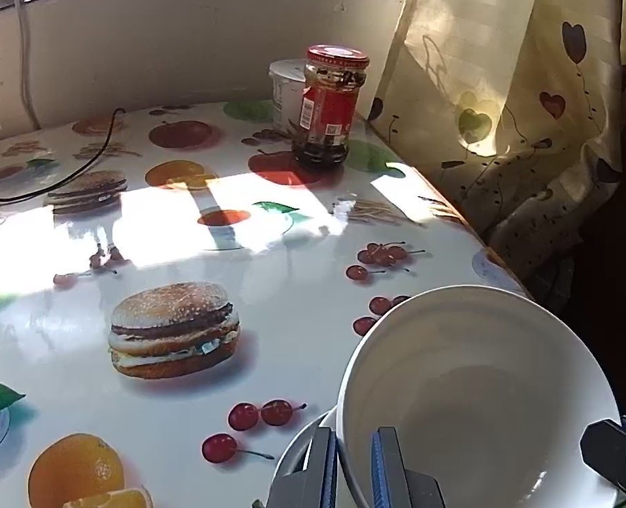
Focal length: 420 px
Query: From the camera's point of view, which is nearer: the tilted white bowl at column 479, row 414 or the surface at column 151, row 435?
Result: the tilted white bowl at column 479, row 414
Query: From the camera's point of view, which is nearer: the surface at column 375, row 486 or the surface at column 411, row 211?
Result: the surface at column 375, row 486
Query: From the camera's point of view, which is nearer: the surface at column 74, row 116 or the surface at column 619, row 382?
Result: the surface at column 74, row 116
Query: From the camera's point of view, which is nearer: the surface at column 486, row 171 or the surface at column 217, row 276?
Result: the surface at column 217, row 276
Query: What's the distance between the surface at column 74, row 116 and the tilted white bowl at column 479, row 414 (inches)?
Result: 24.9 inches
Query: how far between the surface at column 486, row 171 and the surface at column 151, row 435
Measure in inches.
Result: 21.8 inches
